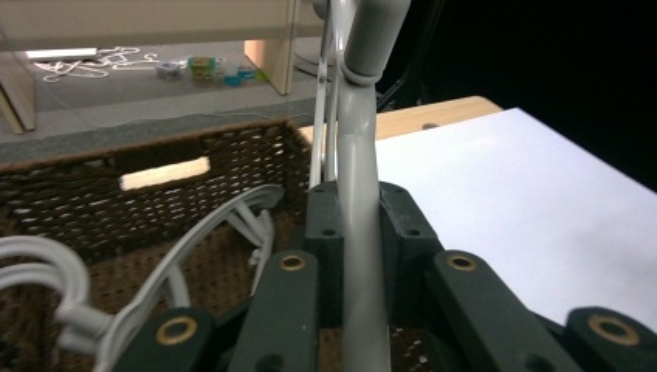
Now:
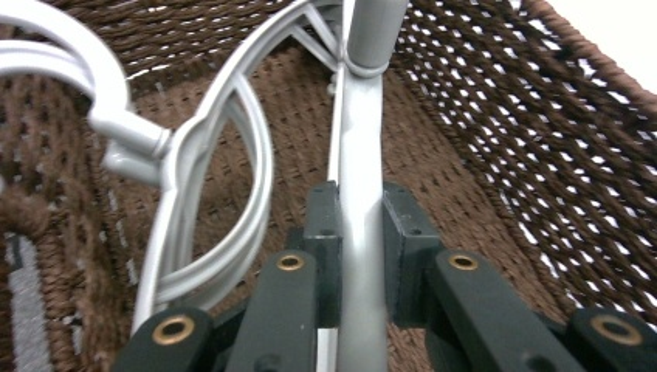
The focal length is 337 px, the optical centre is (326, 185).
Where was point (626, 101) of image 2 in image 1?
hidden
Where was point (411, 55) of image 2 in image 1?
hidden
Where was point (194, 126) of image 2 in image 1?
[130, 310]
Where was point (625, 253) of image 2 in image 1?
out of view
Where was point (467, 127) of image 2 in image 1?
hidden
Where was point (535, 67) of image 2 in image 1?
hidden
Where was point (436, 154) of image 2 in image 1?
hidden
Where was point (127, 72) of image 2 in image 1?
[95, 241]
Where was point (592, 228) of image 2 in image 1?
out of view
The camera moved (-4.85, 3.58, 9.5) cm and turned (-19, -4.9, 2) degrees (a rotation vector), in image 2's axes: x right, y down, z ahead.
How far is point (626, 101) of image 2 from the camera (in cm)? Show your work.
In image 1: hidden, so can't triangulate
Estimated depth: about 14.4 cm
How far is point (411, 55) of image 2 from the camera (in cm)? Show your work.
In image 1: hidden, so can't triangulate
Estimated depth: about 27.1 cm
